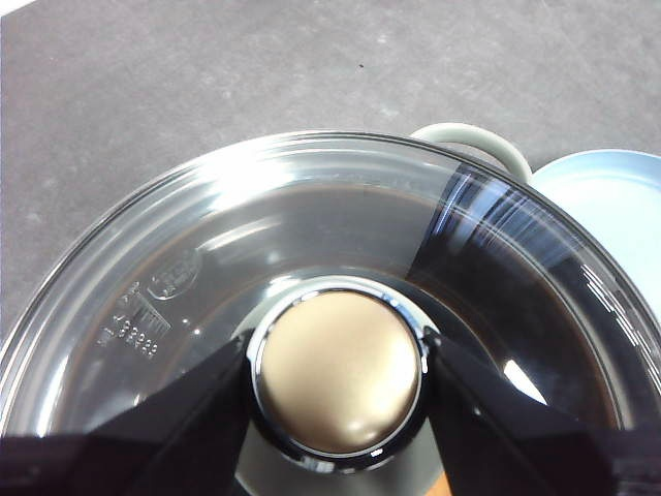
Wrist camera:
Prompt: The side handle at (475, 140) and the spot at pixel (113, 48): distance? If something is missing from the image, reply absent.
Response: about 14.4 inches

